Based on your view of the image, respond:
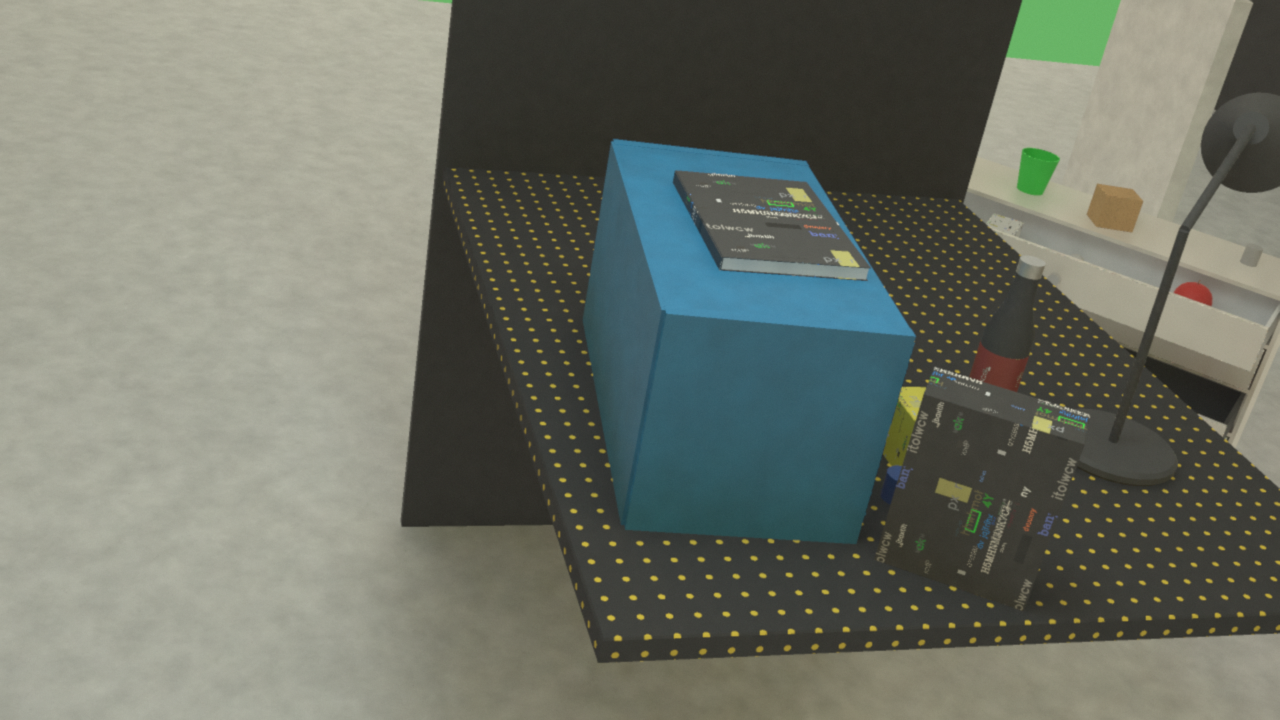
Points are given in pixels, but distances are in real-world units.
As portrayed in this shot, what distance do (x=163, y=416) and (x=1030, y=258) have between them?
5.907ft

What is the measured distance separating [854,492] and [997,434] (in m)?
0.167

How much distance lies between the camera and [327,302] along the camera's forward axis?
3.280 meters

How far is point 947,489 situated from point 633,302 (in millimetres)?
375

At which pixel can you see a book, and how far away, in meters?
[768,227], 1.499 meters

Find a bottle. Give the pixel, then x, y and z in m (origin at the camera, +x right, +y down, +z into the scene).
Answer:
(1010, 330), at (0.440, -0.035, 1.650)

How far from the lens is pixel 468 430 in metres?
2.483

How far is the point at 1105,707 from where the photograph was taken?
2.422 m

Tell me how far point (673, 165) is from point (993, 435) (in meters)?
0.541

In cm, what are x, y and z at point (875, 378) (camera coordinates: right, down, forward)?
(23.2, 1.8, 136.8)

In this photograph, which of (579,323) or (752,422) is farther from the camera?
(579,323)

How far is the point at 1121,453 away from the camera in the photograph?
1.703 meters

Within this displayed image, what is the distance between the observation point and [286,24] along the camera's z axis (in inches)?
203.97

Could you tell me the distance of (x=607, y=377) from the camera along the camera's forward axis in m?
1.588

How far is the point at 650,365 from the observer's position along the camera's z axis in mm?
1342

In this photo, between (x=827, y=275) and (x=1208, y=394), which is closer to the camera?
(x=827, y=275)

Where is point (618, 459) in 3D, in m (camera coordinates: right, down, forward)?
(-0.023, 0.106, 1.473)

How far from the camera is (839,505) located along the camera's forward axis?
143.9 cm

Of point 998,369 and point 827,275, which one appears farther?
point 998,369
